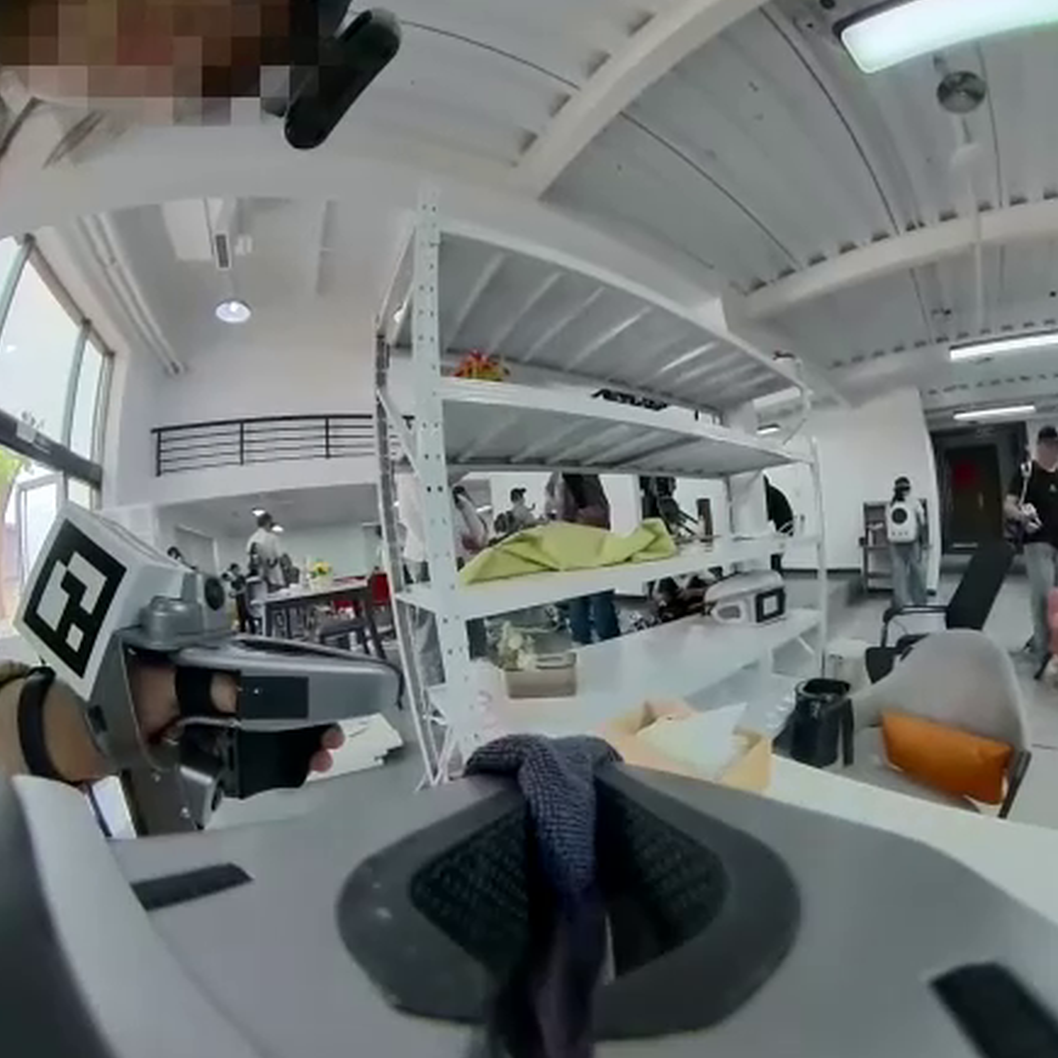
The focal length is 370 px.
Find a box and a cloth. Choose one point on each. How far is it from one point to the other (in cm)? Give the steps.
Box: at (752, 772), depth: about 39.4 cm
Cloth: at (558, 546), depth: about 103.6 cm
Gap in the image plane: about 43.3 cm
Depth gap = 103.6 - 39.4 = 64.2 cm
Distance = sqrt(gap in the image plane^2 + depth gap^2) = sqrt(43.3^2 + 64.2^2) = 77.4 cm
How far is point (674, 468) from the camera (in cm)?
182.2
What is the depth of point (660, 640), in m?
1.599
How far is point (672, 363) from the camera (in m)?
1.481
